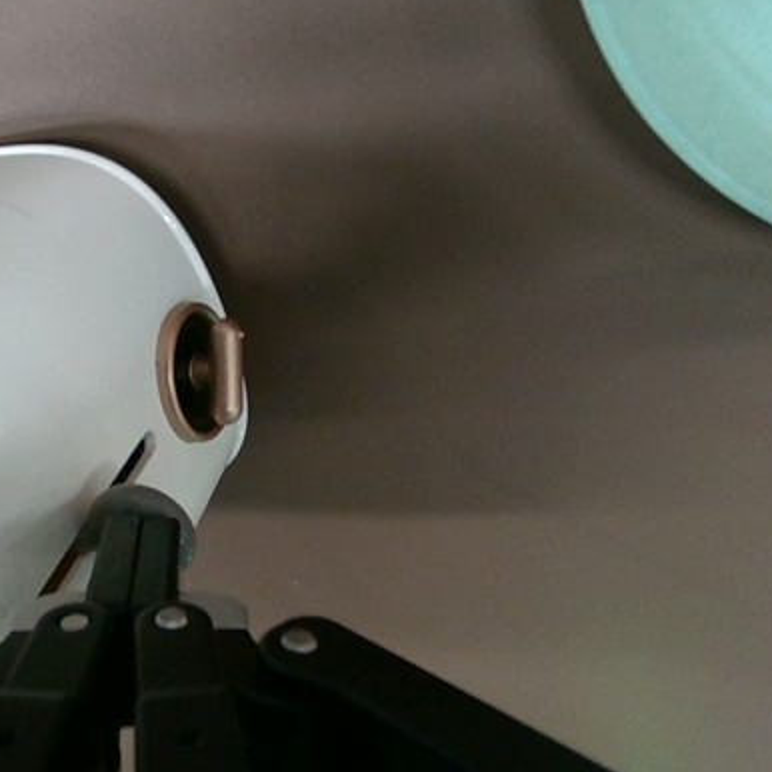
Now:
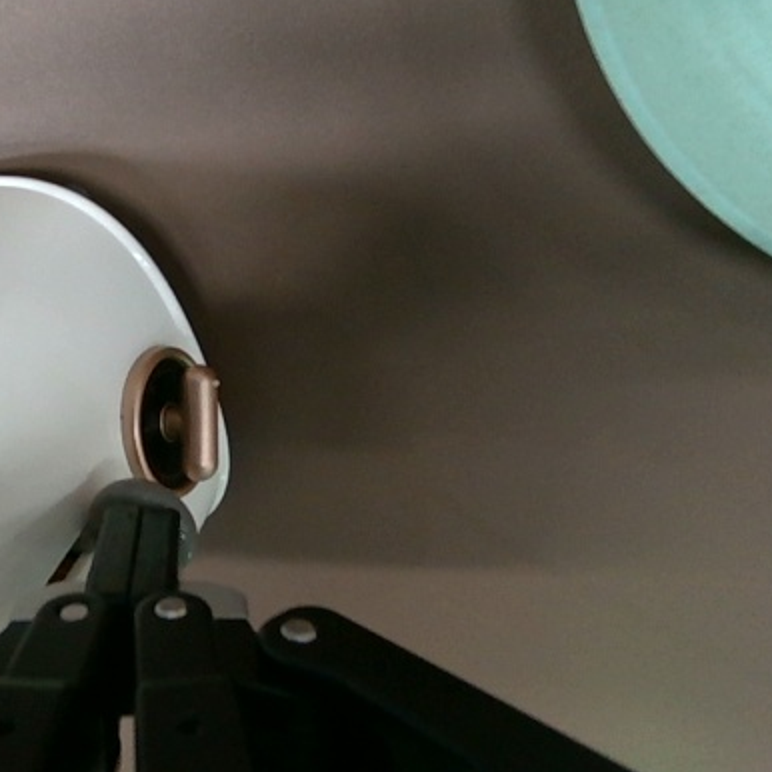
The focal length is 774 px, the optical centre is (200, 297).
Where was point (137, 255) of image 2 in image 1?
[166, 217]
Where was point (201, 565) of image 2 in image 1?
[216, 516]
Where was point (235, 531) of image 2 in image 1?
[251, 483]
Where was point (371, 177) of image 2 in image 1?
[384, 143]
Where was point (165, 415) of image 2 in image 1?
[193, 365]
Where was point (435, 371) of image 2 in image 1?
[440, 324]
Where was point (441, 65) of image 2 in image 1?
[450, 39]
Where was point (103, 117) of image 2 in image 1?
[134, 89]
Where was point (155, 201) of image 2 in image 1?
[181, 168]
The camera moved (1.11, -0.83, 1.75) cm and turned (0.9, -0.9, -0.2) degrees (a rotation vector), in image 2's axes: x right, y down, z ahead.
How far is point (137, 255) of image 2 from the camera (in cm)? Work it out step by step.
Match in image 1: (166, 217)
Lens distortion: small
Without the rotation = (166, 217) rotated by (-0.9, 0.9, 0.2) degrees = (178, 229)
Parallax in x = 178 - 137 = 41 px
Pixels from centre = 178 - 200 = -22 px
Depth = (focal length · move right - pixels from centre · move ahead) / parallax = (774 · 1.11 - (-22) · 1.75) / 41 = (859.14 - (-38.5)) / 41 = 897.64 / 41 = 21.9 cm
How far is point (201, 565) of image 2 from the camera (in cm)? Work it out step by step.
Match in image 1: (216, 516)
Lens distortion: small
Without the rotation = (216, 516) rotated by (-0.9, 0.9, 0.2) degrees = (227, 529)
Parallax in y = 529 - 565 = -36 px
Pixels from centre = 529 - 297 = 232 px
Depth = (focal length · move down - pixels from centre · move ahead) / parallax = (774 · (-0.83) - 232 · 1.75) / (-36) = (-642.42 - 406) / (-36) = -1048.42 / (-36) = 29.1 cm
